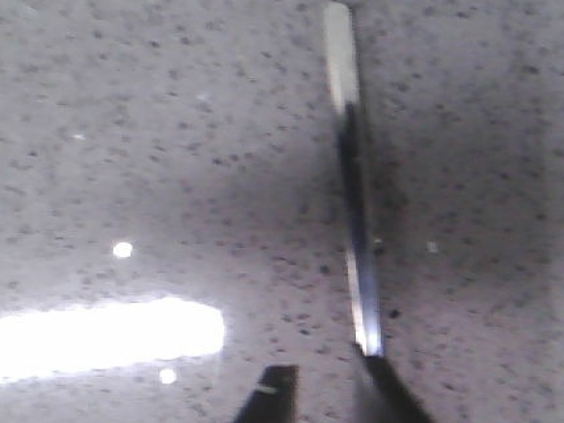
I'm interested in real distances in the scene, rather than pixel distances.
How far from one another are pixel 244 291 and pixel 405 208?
0.058 meters

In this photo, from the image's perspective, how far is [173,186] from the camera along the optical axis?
20.2 cm

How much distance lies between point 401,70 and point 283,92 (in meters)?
0.037

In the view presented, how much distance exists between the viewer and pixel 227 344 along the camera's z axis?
207mm

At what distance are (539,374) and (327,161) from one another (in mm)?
100

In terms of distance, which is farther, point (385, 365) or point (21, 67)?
point (21, 67)

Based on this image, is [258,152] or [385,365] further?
[258,152]

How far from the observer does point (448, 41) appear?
201mm

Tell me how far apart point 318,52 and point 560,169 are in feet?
0.282

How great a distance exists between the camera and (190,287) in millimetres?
205

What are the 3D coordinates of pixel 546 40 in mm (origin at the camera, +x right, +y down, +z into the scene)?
(83, -54, 202)

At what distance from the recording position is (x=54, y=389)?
0.206 meters

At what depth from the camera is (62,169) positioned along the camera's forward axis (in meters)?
0.201

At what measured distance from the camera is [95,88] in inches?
7.86

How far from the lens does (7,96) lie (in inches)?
7.84

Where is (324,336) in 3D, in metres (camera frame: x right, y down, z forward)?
(0.014, 0.040, 0.208)

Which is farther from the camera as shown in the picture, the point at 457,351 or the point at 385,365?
the point at 457,351

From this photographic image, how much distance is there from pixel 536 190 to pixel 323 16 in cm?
8.7

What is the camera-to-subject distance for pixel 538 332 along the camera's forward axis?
210 millimetres

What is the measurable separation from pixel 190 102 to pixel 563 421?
0.527 ft

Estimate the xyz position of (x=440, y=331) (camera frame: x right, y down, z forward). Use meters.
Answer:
(0.052, 0.039, 0.209)
